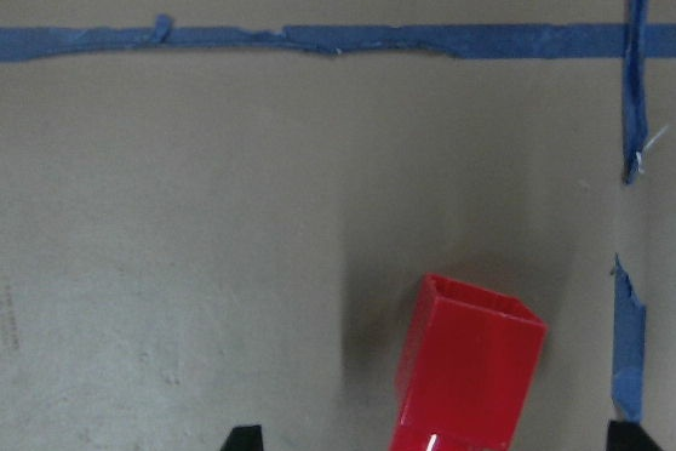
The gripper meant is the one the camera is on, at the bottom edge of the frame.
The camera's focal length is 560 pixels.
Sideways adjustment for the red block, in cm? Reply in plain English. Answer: The lateral move that lines the hand up with the red block is 1.0 centimeters to the right.
